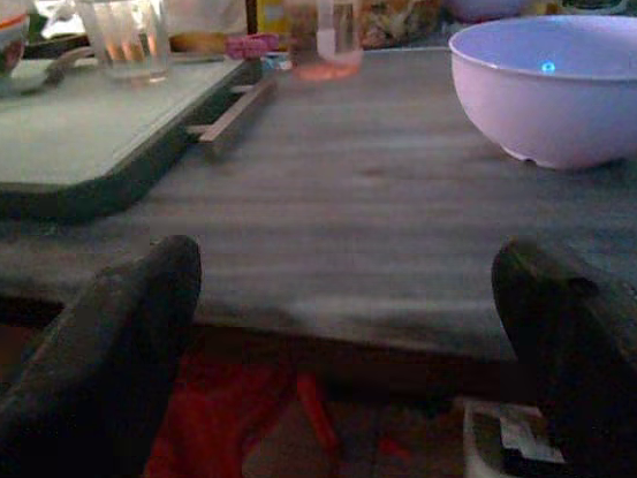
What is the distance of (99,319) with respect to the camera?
6.4 centimetres

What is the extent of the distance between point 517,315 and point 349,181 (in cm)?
18.1

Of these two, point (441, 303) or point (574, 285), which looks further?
point (441, 303)

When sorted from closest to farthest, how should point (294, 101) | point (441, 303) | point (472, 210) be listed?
1. point (441, 303)
2. point (472, 210)
3. point (294, 101)

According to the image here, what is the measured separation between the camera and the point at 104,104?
371 millimetres

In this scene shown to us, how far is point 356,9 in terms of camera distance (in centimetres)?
43.0

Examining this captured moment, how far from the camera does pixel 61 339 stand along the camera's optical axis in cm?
6.2

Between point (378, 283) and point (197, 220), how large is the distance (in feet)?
0.340

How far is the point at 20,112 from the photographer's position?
375mm

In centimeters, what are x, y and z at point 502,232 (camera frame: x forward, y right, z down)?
(21.6, 8.5, -0.3)

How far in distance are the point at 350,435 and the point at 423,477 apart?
0.144 m

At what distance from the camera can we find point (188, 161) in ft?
0.991

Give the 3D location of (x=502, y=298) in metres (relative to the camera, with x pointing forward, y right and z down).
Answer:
(0.096, 0.038, 0.012)

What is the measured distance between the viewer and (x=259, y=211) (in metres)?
0.244

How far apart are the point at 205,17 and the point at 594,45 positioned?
1.317 ft

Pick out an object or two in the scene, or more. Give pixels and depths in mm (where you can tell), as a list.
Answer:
- glass (121,27)
- lilac bowl (569,86): 206 mm

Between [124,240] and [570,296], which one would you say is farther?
[124,240]

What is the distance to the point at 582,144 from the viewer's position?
0.749 ft
